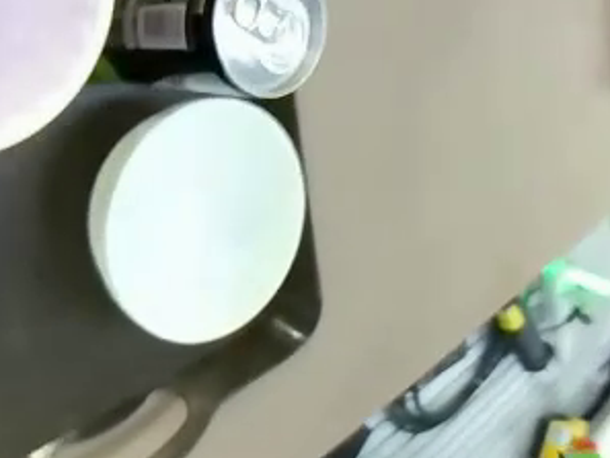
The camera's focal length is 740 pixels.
<question>How much farther from the viewer is the spot at (522, 25) than the spot at (200, 103)?</question>
<answer>That's about 277 millimeters.</answer>
<question>Which is closer to where the photo was taken from, the spot at (40, 220) or the spot at (440, 206)?</question>
<answer>The spot at (40, 220), it seems.</answer>
<question>Tell me how much more distant the spot at (364, 134) is than the spot at (233, 302).</question>
<answer>I'd say 117 millimeters.</answer>
<question>How far is the spot at (393, 64) from me, looking through this camera?</question>
<answer>Roughly 486 millimeters from the viewpoint.</answer>
